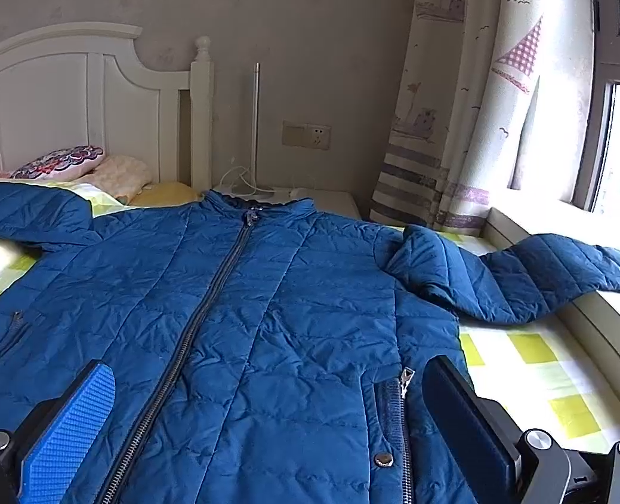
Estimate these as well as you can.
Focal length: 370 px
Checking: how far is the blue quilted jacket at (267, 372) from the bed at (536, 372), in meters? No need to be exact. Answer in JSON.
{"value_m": 0.29}
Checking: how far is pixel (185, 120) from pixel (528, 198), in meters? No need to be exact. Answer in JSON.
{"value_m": 1.14}
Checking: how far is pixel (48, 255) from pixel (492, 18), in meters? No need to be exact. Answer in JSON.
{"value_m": 0.83}
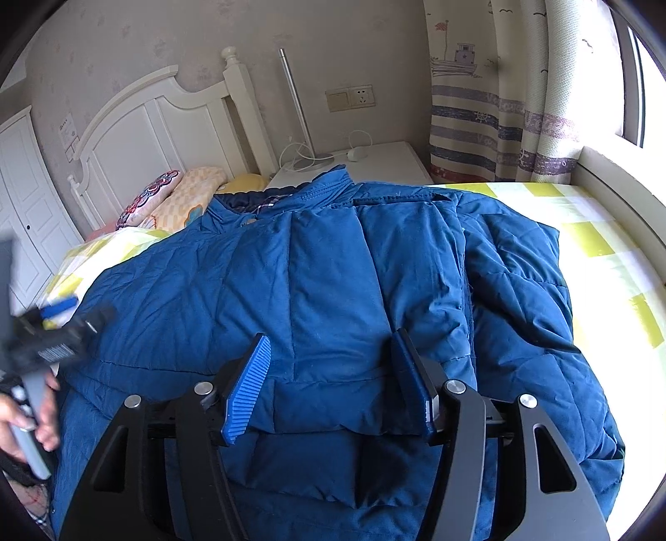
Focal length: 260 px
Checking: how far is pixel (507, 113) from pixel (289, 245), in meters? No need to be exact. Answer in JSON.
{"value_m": 0.51}
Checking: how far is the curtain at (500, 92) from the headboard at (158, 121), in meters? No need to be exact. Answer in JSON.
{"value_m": 1.24}
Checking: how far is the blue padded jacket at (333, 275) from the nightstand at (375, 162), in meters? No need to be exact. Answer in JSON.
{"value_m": 0.72}
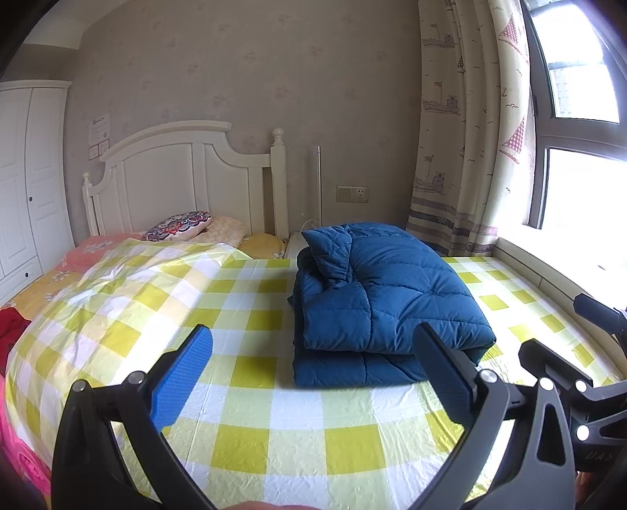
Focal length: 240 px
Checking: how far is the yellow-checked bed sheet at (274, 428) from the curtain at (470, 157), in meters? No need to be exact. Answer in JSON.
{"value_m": 0.92}
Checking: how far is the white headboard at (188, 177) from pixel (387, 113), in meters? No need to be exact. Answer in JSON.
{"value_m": 1.13}
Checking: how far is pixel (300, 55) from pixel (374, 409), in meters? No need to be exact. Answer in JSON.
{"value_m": 1.44}
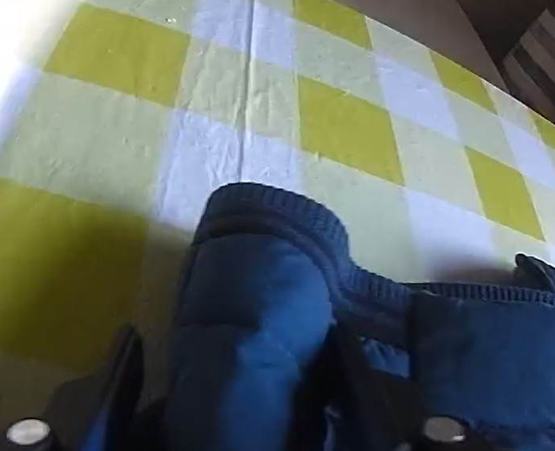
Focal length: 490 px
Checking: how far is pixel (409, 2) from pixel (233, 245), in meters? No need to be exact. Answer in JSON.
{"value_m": 0.85}
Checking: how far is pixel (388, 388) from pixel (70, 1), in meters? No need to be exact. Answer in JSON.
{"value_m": 0.21}
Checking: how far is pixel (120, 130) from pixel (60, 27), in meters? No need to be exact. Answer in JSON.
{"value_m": 0.07}
